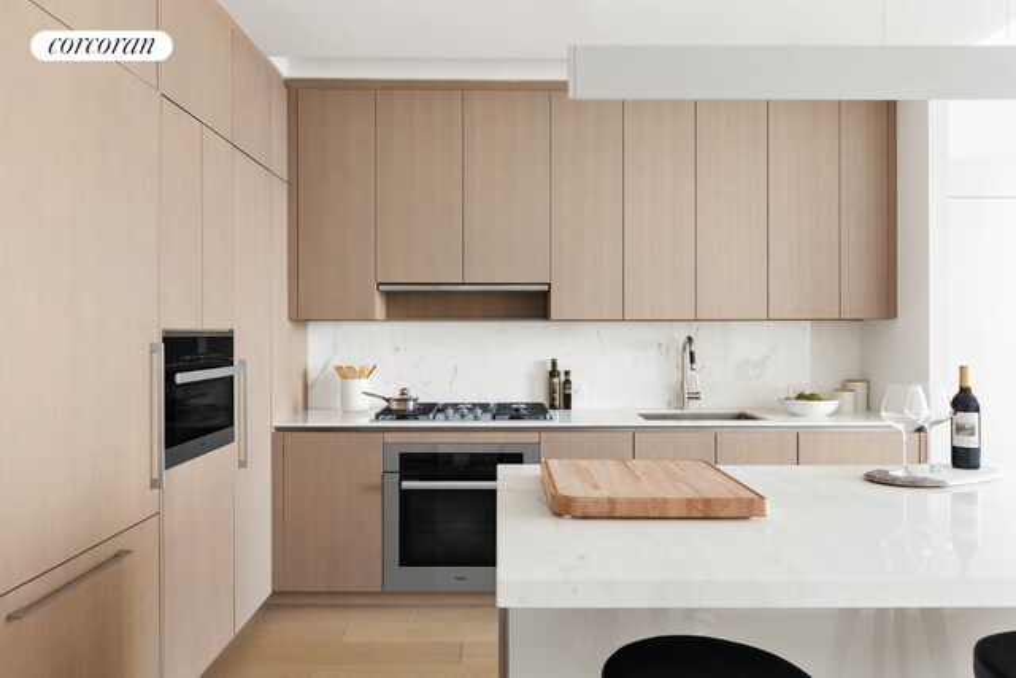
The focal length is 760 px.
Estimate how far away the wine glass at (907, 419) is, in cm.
180.4
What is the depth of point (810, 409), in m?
3.669
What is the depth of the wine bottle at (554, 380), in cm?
400.0
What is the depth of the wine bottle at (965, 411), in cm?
194.1
